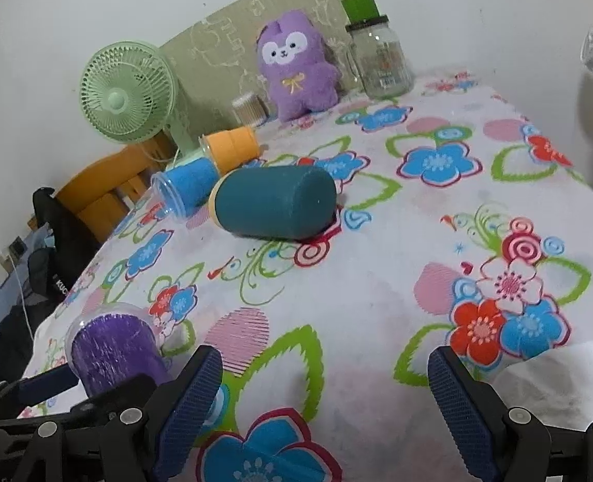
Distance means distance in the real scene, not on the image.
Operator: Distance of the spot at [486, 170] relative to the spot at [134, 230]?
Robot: About 52.5 cm.
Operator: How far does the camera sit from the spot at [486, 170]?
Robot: About 23.6 cm.
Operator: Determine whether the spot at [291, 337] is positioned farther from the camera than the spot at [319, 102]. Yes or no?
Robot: No.
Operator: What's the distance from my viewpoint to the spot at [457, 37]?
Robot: About 48.3 cm.
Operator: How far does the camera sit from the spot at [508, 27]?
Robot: About 42.9 cm.
